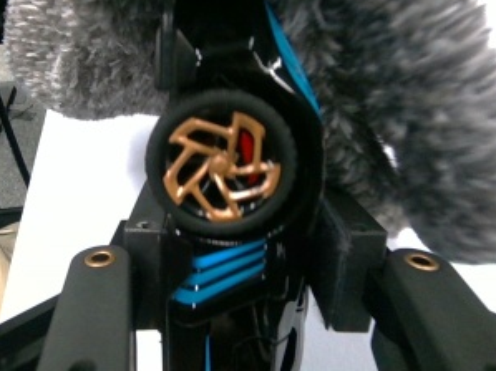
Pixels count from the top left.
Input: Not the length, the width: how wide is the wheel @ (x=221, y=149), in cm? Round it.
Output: I'd estimate 3cm.
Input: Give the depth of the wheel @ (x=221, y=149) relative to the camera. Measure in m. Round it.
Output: 0.07m from the camera.
